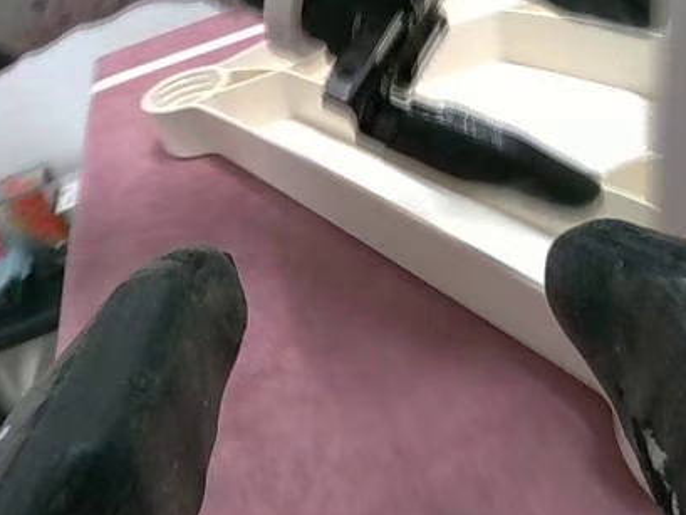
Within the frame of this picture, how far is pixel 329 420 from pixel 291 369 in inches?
1.18

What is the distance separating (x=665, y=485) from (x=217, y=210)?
32.6 centimetres

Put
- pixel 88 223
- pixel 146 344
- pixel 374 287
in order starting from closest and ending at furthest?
pixel 146 344 → pixel 374 287 → pixel 88 223

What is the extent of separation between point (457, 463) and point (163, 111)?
0.308 metres

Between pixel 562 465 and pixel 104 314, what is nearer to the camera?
pixel 104 314

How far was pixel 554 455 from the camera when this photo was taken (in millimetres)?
214

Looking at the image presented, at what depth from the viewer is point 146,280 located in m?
0.084

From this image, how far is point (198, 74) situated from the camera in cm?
47.4

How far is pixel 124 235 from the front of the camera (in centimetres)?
38.8

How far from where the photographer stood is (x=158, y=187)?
42.8 cm

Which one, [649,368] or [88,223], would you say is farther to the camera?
[88,223]

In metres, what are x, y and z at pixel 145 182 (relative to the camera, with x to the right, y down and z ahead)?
(-0.128, -0.049, 0.437)

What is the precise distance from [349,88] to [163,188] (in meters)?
0.242

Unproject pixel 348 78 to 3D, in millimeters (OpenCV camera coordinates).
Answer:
(2, -56, 210)

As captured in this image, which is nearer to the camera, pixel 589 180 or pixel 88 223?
pixel 589 180

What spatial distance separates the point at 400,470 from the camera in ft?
0.741

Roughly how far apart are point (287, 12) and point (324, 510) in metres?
0.160

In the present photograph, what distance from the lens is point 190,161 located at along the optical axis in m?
0.443

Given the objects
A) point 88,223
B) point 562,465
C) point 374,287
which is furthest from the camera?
point 88,223

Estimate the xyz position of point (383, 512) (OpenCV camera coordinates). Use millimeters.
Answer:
(12, 77, 217)

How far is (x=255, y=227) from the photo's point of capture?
355mm

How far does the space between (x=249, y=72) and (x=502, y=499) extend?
315 millimetres

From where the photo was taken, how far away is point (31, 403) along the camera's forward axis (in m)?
0.065
